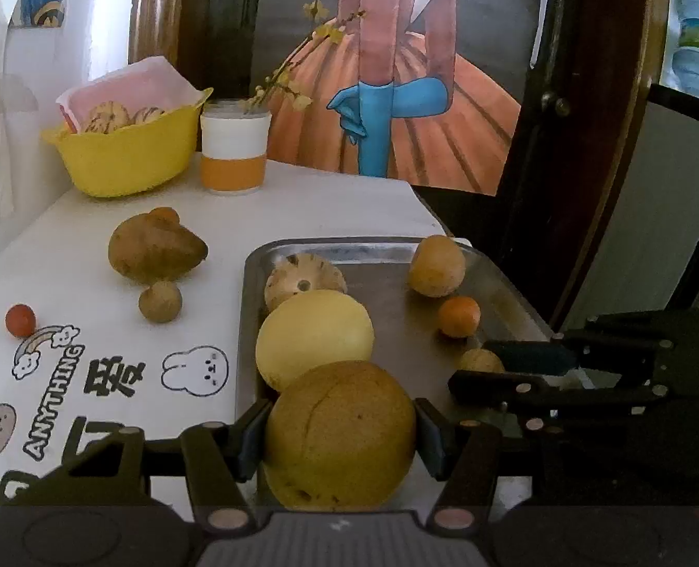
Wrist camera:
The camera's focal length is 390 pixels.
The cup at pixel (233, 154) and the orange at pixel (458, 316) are 0.307 meters apart.
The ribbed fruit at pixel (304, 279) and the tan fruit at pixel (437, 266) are 0.098 meters apart.
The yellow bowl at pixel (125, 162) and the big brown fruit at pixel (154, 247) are 0.185 meters apart.
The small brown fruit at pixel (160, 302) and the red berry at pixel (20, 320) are 0.107 meters apart.
